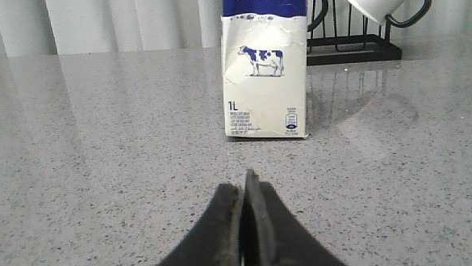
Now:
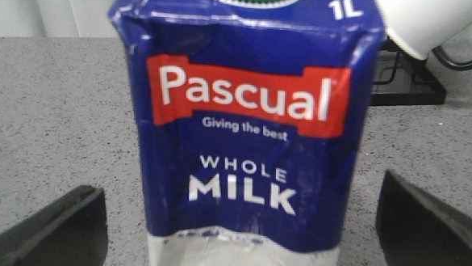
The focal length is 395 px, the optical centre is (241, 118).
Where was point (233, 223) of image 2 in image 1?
[260, 10]
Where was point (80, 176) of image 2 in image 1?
[161, 95]
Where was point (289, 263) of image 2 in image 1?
[284, 26]
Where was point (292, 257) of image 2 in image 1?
[285, 21]
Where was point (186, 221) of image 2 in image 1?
[240, 9]
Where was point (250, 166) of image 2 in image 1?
out of view
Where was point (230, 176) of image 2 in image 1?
out of view
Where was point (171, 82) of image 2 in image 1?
out of view
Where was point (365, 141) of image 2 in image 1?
[345, 74]
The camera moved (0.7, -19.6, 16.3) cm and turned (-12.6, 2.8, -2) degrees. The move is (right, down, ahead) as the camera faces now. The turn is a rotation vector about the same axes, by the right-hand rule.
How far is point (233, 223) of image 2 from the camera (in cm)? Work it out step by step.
Same point in image 1: (260, 10)
Lens distortion: small
Corrected for the turn = (260, 10) rotated by (12.6, -2.8, 2) degrees = (247, -90)
Disparity in y = -90 - 223 = -313 px
Pixels from centre = -90 - 118 = -208 px
Depth = (focal length * move down - pixels from centre * move ahead) / disparity = (395 * (-19.6) - (-208) * 16.3) / (-313) = (-7742 - (-3390.4)) / (-313) = -4351.6 / (-313) = 13.9 cm
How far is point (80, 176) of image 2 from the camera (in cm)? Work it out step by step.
Same point in image 1: (161, 95)
Lens distortion: small
Corrected for the turn = (161, 95) rotated by (12.6, -2.8, 2) degrees = (140, 1)
Disparity in y = 1 - 176 = -175 px
Pixels from centre = 1 - 118 = -117 px
Depth = (focal length * move down - pixels from centre * move ahead) / disparity = (395 * (-19.6) - (-117) * 16.3) / (-175) = (-7742 - (-1907.1)) / (-175) = -5834.9 / (-175) = 33.3 cm
